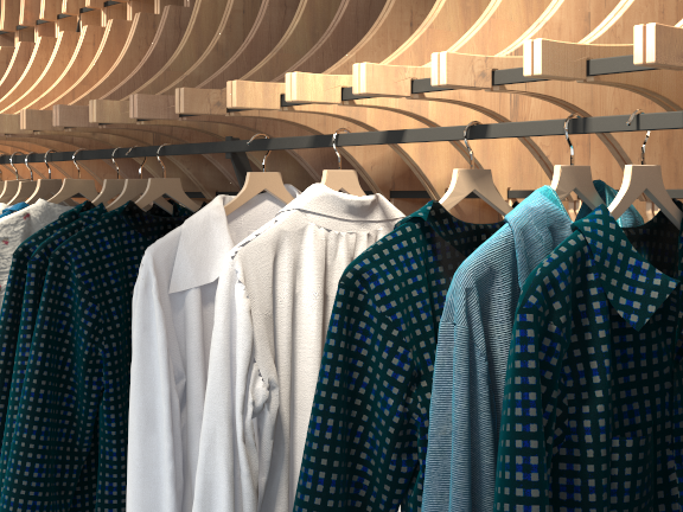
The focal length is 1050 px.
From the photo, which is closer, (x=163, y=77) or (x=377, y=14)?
(x=377, y=14)

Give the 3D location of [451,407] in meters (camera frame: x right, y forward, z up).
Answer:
(0.16, 1.56, -0.22)

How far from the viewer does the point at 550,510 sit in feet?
5.05

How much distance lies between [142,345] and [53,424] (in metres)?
0.45

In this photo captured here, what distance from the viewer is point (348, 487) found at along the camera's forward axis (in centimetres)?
174

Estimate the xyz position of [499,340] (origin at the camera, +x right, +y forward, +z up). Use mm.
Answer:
(229, 1573, -122)

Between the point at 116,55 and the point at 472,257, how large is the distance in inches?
101

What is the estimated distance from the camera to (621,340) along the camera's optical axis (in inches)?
62.7

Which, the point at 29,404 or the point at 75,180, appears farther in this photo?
the point at 75,180

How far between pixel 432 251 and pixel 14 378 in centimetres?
112

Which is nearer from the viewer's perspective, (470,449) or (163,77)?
(470,449)

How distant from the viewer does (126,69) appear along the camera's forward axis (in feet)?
11.9

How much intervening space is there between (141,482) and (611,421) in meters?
0.97

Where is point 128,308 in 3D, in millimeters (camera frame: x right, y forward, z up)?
(-502, 2462, -125)

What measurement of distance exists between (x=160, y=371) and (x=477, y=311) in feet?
2.57

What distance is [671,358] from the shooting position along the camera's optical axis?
1.64 metres

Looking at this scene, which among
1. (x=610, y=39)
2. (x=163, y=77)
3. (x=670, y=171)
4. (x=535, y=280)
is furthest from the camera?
(x=163, y=77)

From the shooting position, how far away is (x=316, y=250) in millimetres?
2048

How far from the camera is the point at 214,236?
2.15m

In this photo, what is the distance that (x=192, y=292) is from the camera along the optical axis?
6.97ft

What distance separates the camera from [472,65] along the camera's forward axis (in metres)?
1.77

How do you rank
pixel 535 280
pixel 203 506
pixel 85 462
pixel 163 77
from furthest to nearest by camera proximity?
pixel 163 77, pixel 85 462, pixel 203 506, pixel 535 280

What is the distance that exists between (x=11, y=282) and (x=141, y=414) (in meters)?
0.61
